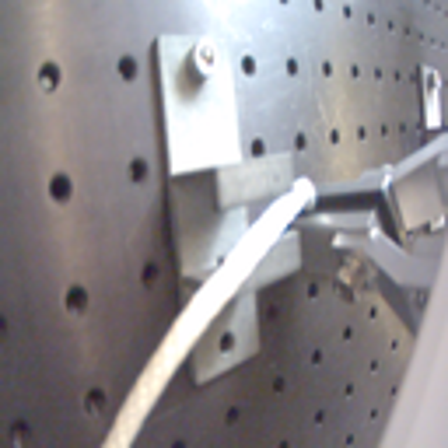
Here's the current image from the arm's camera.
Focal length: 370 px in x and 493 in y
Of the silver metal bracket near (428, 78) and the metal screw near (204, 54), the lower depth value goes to the metal screw.
